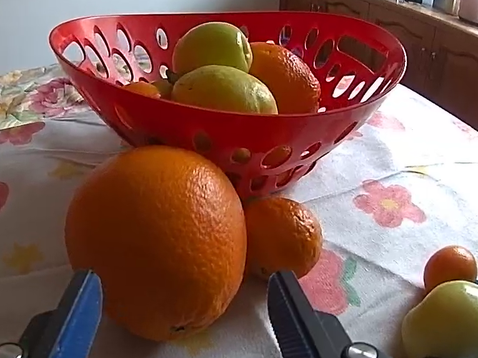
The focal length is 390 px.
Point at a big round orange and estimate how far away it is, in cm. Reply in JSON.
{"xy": [155, 241], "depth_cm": 13.3}
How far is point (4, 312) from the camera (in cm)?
17.9
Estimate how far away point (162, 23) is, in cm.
34.0
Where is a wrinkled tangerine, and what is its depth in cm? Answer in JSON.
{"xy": [282, 235], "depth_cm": 17.4}
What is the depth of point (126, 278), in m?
0.134
